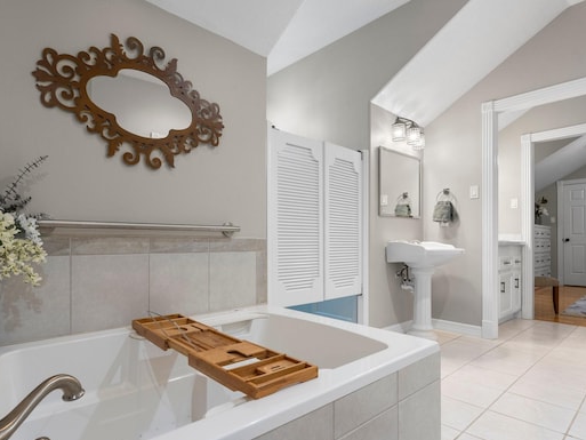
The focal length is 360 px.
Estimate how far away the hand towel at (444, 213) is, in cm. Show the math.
Edges: (432, 214), (456, 214)
Physical span: about 22.3 cm
Span in the image = 456 - 432 = 24 px
Distance from the camera = focal length * physical span / span in the image = 360 * 22.3 / 24 = 334.5 cm
